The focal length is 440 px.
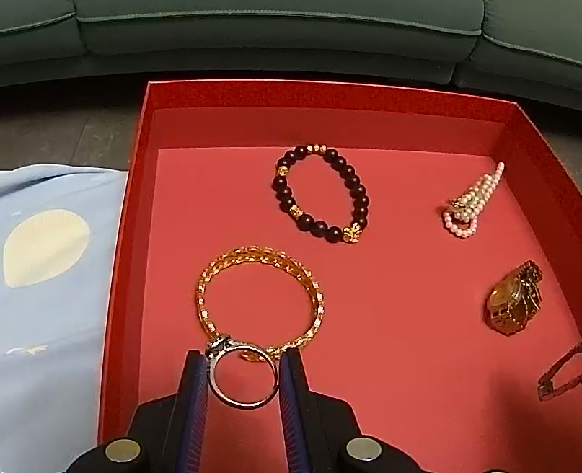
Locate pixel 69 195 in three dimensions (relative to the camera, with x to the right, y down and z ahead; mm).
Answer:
(-128, -25, 237)

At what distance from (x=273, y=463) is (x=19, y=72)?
0.807 metres

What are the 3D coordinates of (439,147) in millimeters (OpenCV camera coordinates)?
(102, -61, 291)

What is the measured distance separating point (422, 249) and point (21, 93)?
43.69 inches

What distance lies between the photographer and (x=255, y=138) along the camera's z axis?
0.880ft

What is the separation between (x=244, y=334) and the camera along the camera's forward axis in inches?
7.64

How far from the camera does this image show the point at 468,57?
756 mm

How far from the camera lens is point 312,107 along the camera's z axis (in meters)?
0.257

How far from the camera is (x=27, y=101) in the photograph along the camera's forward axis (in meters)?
0.935

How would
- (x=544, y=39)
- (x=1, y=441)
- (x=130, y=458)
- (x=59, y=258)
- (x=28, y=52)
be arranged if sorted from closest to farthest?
(x=130, y=458) < (x=1, y=441) < (x=59, y=258) < (x=28, y=52) < (x=544, y=39)

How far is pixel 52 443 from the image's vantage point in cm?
15.0

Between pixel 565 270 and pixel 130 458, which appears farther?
pixel 565 270

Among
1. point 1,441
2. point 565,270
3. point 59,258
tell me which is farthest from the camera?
point 565,270

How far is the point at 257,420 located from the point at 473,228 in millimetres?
166

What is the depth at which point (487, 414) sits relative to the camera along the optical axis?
0.182 meters

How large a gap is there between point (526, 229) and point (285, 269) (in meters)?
0.161

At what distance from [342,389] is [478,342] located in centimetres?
7.7

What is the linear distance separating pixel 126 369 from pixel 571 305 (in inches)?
9.33

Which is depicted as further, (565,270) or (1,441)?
(565,270)

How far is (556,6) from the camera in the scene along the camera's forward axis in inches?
27.88

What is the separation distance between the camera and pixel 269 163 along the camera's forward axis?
0.870ft

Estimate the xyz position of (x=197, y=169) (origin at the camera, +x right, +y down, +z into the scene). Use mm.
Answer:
(-54, -39, 255)

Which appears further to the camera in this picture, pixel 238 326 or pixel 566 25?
pixel 566 25
